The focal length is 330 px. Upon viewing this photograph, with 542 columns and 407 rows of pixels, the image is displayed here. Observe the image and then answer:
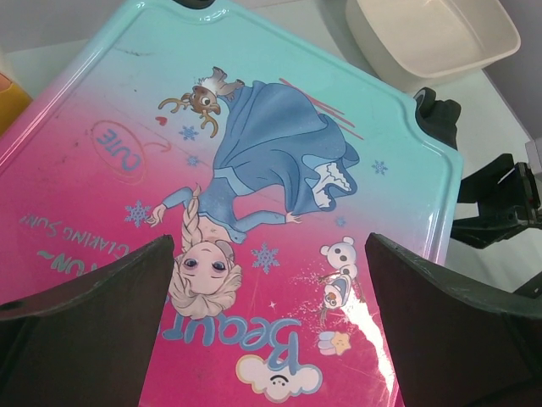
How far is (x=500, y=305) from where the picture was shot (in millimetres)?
76

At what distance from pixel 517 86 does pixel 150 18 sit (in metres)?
0.840

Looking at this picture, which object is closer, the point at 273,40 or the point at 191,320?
the point at 191,320

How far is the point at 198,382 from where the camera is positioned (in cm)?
22.3

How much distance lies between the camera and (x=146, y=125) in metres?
0.275

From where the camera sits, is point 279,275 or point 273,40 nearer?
point 279,275

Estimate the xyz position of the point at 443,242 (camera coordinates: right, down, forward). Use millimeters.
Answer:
(156, 36, 312)

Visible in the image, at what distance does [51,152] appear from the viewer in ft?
0.809

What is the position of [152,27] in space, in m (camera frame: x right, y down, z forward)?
(-0.121, -0.169, 0.309)

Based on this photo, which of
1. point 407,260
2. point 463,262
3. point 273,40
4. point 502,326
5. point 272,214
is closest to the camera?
point 502,326

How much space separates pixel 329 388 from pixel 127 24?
0.359 m

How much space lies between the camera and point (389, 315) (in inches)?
4.82

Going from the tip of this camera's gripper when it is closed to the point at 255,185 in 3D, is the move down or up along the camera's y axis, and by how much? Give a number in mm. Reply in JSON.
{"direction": "up", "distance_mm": 35}

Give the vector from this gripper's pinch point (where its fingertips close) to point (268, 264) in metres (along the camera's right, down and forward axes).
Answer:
(-0.006, 0.030, 0.114)

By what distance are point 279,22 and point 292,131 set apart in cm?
46.2

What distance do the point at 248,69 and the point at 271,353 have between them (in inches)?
10.06

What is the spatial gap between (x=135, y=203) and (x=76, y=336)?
0.190 metres

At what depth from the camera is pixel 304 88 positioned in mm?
330

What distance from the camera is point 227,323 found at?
0.240 metres

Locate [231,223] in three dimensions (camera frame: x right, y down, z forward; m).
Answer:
(-0.038, 0.015, 0.266)

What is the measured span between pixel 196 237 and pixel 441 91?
679 mm

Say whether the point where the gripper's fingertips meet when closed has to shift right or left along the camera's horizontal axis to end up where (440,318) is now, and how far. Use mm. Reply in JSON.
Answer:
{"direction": "right", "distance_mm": 44}

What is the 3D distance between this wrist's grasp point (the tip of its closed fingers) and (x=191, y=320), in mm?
123

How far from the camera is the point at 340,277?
0.275 metres

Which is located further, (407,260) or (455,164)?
(455,164)

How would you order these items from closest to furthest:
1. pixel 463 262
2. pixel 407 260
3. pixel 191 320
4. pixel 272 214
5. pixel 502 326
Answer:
pixel 502 326 → pixel 407 260 → pixel 191 320 → pixel 272 214 → pixel 463 262

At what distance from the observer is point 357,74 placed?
35.4cm
